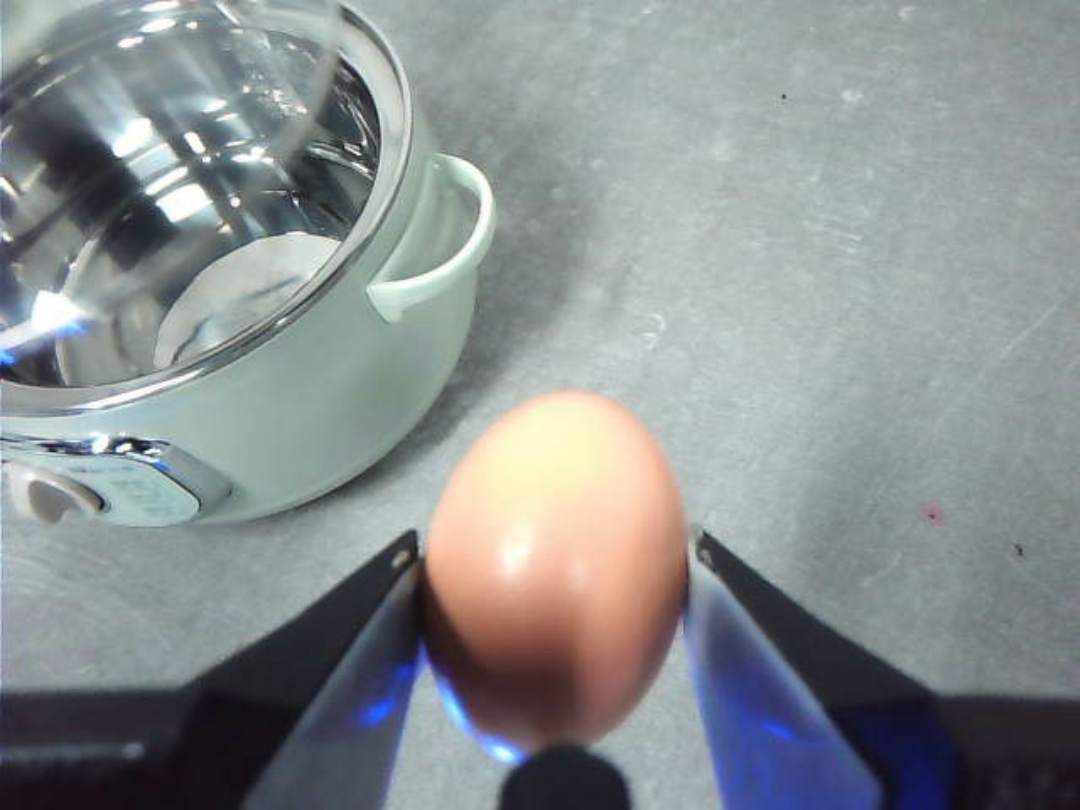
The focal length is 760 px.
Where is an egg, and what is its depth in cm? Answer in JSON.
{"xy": [557, 547], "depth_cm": 10.5}
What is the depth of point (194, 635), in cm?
36.4
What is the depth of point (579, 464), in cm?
11.4
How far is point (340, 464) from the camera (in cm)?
34.4
